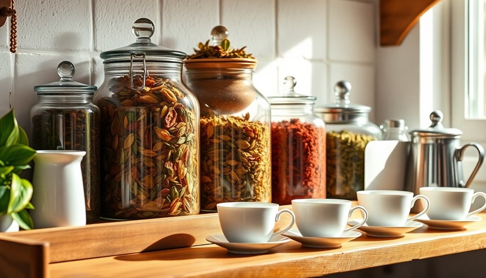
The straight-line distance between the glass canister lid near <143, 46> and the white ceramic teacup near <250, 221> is 0.38 m.
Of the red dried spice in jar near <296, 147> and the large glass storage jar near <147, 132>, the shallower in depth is the large glass storage jar.
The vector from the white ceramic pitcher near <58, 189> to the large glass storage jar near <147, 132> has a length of 0.19 m.
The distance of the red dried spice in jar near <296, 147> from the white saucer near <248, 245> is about 0.42 m.
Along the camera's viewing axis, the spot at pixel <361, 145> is 1.98 m out.
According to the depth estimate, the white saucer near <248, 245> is 1.48 m from the camera.
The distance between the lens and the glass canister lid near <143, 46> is 1.63 m.
